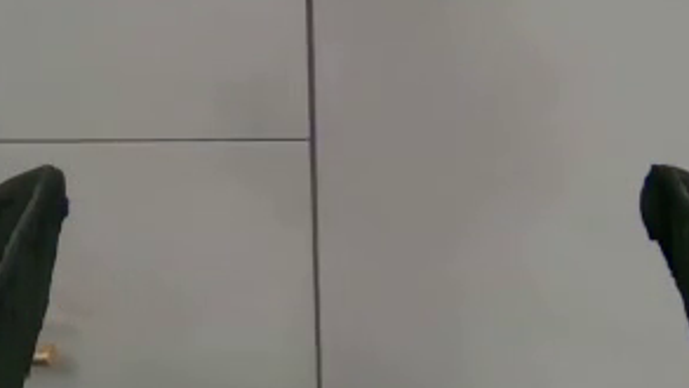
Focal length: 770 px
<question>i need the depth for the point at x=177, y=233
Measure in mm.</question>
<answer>354</answer>
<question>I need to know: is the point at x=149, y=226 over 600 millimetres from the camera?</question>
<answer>no</answer>
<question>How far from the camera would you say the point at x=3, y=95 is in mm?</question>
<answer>294</answer>
